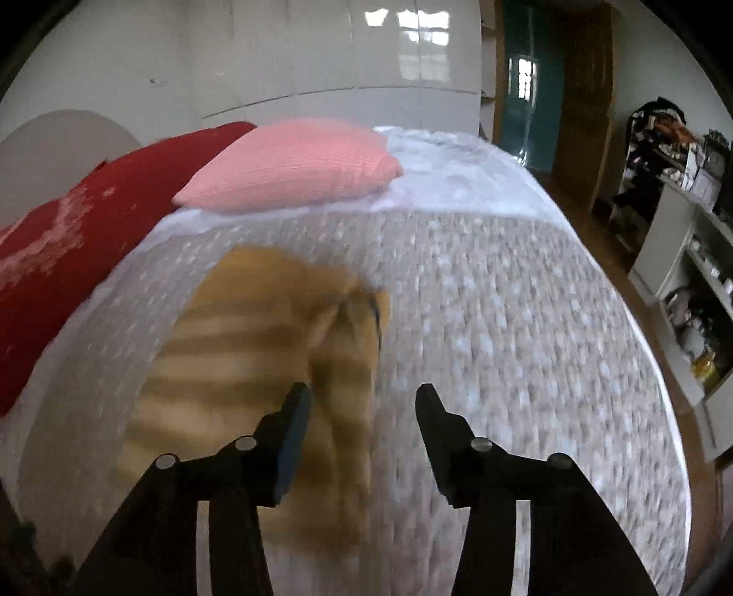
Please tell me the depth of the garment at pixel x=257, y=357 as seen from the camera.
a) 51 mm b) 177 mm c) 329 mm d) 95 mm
b
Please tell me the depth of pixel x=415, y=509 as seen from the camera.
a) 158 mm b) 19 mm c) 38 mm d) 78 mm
a
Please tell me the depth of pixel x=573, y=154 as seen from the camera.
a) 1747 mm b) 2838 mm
a
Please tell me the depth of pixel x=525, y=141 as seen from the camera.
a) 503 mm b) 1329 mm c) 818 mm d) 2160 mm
d
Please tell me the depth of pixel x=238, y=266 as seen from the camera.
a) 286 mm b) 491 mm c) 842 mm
a
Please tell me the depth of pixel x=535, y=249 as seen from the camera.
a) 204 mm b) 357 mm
b
